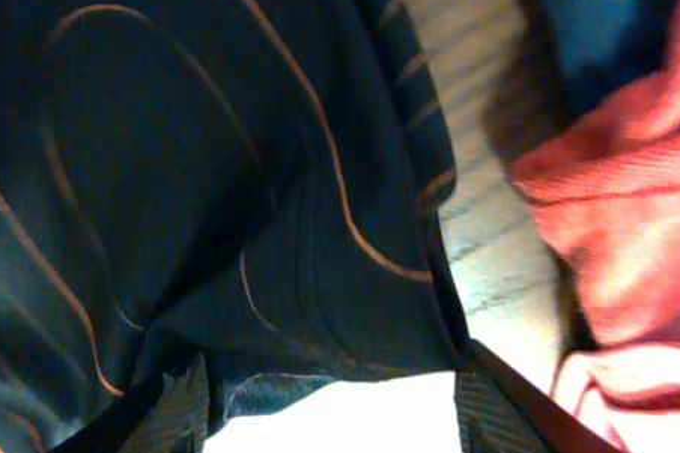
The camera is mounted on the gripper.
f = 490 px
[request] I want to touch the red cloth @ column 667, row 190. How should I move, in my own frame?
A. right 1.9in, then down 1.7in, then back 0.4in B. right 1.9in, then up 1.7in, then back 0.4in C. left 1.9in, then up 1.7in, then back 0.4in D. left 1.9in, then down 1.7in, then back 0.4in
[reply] B
